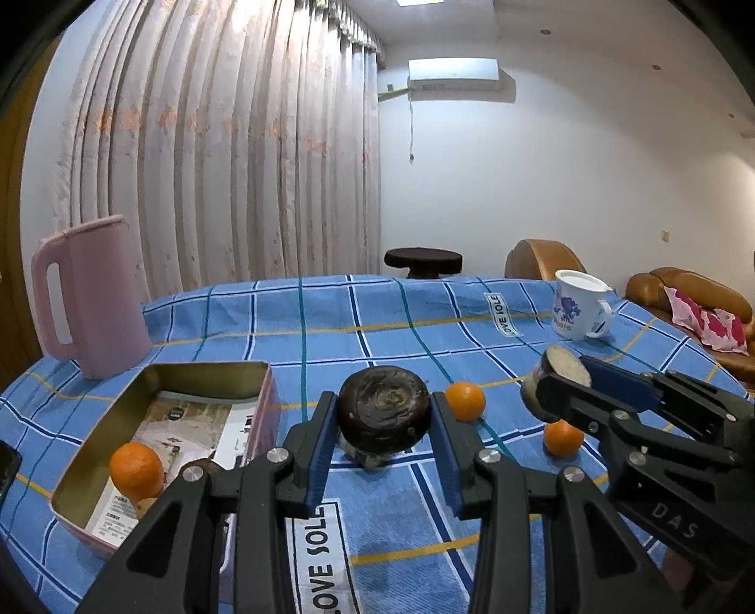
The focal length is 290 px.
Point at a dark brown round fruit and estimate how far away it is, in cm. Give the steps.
Pixel: (385, 409)
Opposite edges: (373, 366), (393, 455)
Apparent span = √((393 − 373)² + (455 − 366)²) = 91 px
Actual span ≈ 3.7 cm
Depth = focal length × actual span ÷ apparent span = 290 × 3.7 ÷ 91 = 11.8 cm
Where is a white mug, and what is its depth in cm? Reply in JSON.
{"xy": [578, 307], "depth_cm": 37.6}
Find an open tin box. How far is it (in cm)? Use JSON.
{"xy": [265, 378], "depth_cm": 22.2}
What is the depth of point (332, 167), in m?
1.799
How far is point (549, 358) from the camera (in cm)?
12.8
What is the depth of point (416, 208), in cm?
250.1
